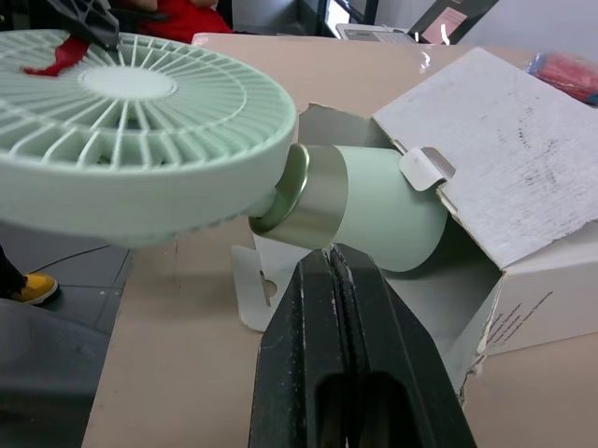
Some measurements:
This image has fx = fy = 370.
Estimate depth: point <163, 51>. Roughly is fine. approximately 193 millimetres
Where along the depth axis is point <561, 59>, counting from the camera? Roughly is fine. approximately 624 millimetres
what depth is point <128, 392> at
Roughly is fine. approximately 184 millimetres
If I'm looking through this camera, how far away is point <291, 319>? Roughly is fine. approximately 68 millimetres
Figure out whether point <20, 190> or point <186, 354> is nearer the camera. point <20, 190>
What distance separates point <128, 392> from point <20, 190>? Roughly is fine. approximately 125 millimetres
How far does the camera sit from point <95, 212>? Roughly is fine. approximately 109 millimetres
